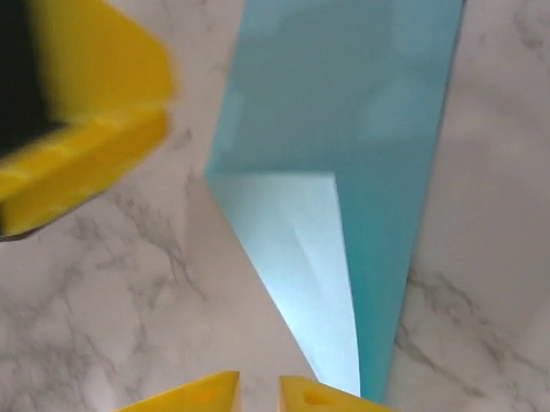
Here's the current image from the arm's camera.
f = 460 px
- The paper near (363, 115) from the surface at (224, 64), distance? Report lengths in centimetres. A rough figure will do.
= 8
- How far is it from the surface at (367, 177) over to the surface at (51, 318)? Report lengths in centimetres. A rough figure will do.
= 20
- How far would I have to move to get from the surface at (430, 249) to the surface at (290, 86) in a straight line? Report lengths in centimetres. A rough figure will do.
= 9
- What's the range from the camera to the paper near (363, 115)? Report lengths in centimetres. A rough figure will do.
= 17
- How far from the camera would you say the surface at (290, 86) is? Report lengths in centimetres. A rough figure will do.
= 19
